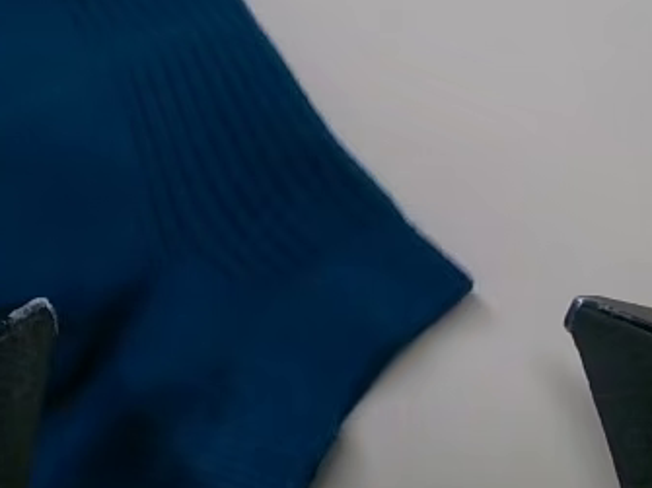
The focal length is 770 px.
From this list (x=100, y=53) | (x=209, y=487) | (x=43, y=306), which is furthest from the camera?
(x=100, y=53)

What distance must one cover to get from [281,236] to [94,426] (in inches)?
1.88

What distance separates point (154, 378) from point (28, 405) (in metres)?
0.04

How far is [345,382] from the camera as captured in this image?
0.424 feet

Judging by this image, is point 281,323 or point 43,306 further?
point 281,323

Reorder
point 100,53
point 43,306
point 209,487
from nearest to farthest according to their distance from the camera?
point 43,306
point 209,487
point 100,53

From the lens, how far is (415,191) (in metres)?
0.16

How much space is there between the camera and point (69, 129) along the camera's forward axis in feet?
0.46

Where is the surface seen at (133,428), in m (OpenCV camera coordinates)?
(-0.031, 0.030, 0.121)

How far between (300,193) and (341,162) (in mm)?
11

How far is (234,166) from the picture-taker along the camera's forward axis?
5.77 inches

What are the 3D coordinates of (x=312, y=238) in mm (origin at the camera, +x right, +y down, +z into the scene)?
(-3, -1, 143)

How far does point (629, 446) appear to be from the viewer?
90 mm

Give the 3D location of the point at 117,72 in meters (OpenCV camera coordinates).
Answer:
(-0.044, -0.036, 0.156)

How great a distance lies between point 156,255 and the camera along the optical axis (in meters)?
0.14

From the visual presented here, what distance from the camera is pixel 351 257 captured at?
0.465 feet

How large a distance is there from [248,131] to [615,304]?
78mm

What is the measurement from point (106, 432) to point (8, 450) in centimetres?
4.0

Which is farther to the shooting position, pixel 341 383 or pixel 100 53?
pixel 100 53

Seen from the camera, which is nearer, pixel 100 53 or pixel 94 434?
pixel 94 434

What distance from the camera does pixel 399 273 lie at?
14.1cm

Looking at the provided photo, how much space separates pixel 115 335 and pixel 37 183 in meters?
0.03

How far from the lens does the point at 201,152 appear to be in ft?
0.48
